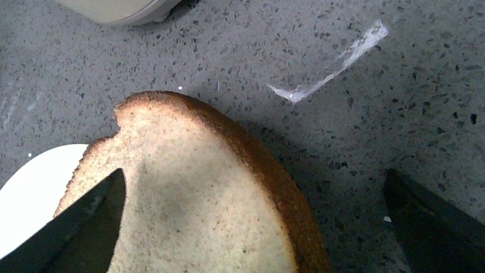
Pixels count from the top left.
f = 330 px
1. Compute the x-y correction (gripper frame, no approach) needed to point the gripper at the plate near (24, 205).
Left: 12 cm and down: 7 cm.
2. fingertips to the plate, forward component along the approach axis only?
5 cm.
3. What is the two-direction offset between the gripper axis and the bread?
Left: 1 cm and down: 0 cm.
